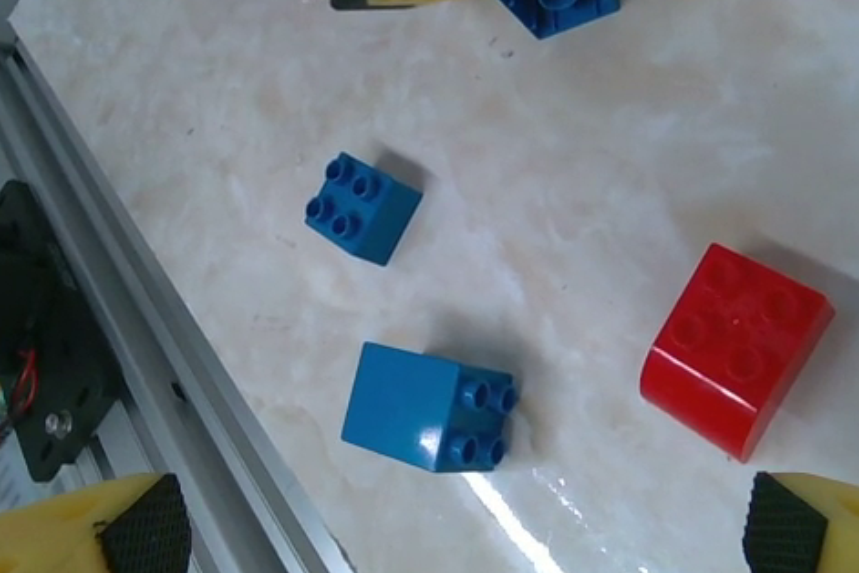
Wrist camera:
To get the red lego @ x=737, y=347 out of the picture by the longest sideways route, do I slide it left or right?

Left.

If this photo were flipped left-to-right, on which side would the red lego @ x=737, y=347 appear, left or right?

Left.

